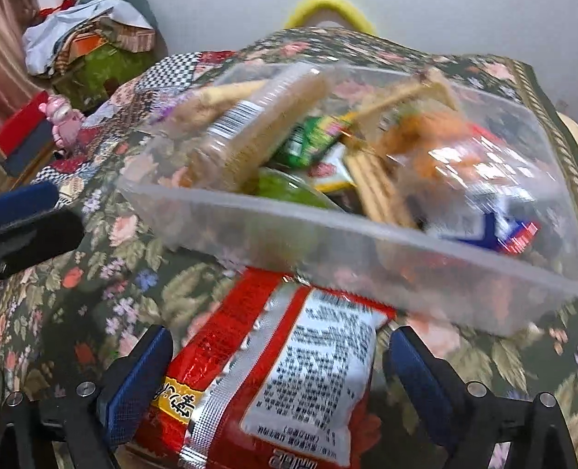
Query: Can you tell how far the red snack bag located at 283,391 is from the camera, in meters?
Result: 0.092 m
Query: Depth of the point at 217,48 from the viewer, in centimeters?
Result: 125.7 cm
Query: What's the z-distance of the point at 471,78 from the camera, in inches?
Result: 12.8 in
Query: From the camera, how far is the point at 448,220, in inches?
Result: 5.3 in
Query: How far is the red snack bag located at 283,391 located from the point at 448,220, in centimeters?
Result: 11.5 cm
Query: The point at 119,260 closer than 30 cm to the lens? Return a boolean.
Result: true
